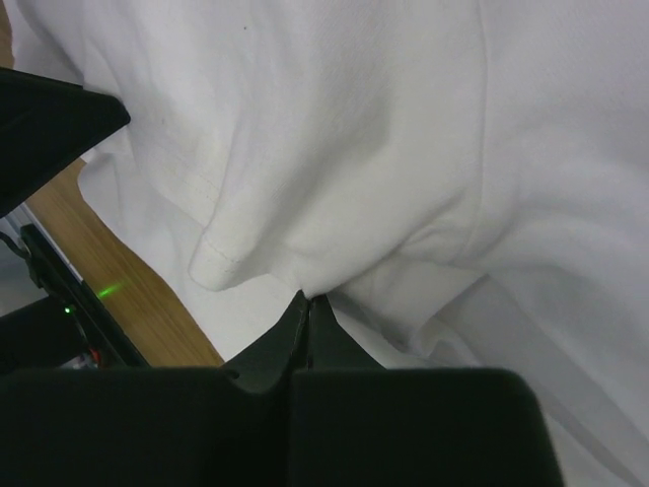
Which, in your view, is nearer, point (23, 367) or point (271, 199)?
point (271, 199)

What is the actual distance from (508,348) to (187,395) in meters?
0.101

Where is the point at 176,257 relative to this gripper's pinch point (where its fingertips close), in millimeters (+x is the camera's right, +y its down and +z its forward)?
(-68, -14, 47)

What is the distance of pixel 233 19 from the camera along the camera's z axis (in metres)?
0.114

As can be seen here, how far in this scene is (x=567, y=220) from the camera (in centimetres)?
8.5

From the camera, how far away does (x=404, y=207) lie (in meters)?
0.101

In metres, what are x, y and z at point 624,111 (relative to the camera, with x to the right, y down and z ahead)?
(0.055, -0.025, 0.072)

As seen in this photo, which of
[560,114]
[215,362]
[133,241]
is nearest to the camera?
[560,114]

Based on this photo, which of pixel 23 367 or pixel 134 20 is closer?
pixel 134 20

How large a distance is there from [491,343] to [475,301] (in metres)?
0.013

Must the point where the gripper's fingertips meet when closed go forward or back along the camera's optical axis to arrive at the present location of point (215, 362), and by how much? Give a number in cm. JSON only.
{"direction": "forward", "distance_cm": 9.5}

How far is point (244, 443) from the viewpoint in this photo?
48 mm

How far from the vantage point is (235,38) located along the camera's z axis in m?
0.117

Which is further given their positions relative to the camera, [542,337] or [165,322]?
[165,322]

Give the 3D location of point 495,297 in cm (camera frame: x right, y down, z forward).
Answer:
(4.6, 1.4, 10.8)

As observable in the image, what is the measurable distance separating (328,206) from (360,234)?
0.041ft

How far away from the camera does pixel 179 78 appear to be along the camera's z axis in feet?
0.473

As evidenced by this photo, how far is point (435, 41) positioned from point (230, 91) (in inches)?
2.86

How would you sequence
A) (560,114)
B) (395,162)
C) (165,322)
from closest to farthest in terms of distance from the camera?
(560,114), (395,162), (165,322)

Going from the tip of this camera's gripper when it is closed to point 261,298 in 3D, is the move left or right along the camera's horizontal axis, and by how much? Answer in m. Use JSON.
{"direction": "left", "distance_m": 0.022}

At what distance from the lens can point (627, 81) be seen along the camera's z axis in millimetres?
71

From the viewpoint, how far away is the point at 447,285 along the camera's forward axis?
4.40 inches

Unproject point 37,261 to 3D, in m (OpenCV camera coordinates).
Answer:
(-0.279, 0.015, 0.377)

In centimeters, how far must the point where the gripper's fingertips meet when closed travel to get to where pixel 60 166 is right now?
12.3

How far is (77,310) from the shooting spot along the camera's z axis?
0.355 metres

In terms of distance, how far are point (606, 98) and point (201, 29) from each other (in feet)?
0.383

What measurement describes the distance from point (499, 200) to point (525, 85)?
0.079 ft
